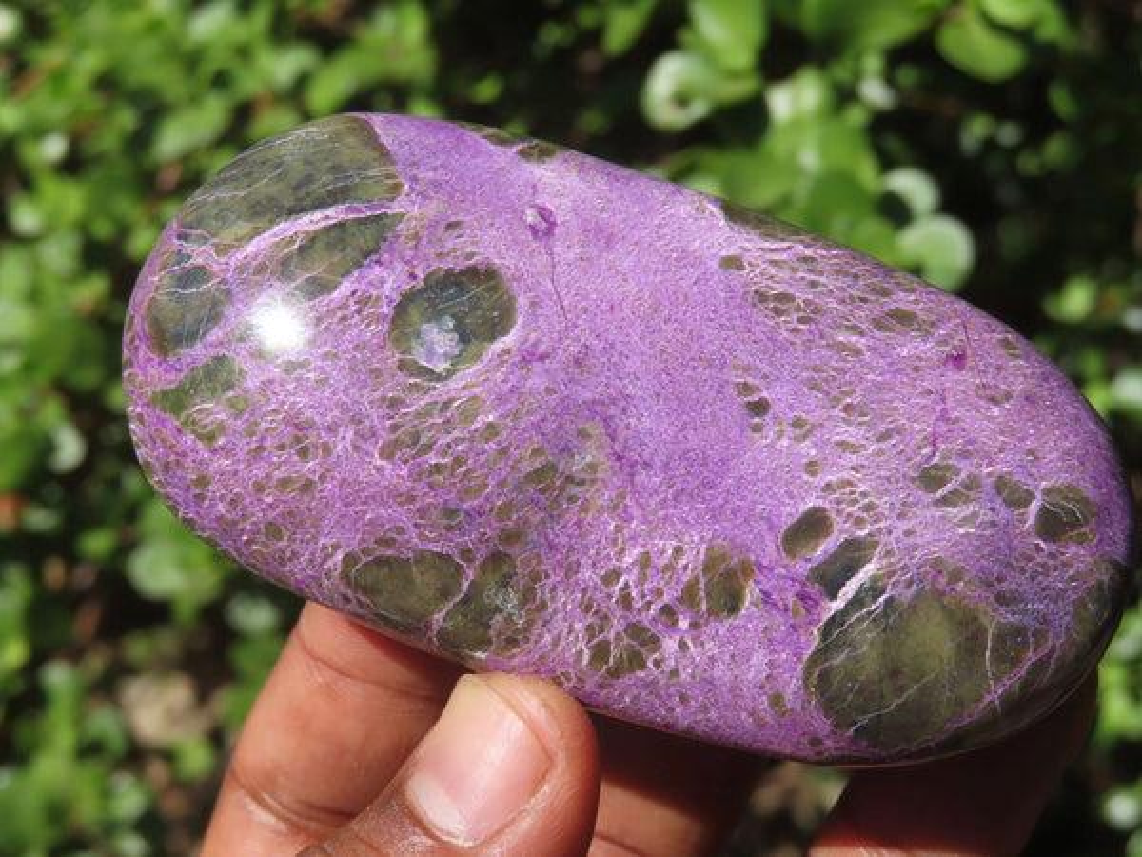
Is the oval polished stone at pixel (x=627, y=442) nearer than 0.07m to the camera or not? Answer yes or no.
No
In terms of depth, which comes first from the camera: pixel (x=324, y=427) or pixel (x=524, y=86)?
pixel (x=324, y=427)
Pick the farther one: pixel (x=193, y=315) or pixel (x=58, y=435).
pixel (x=58, y=435)
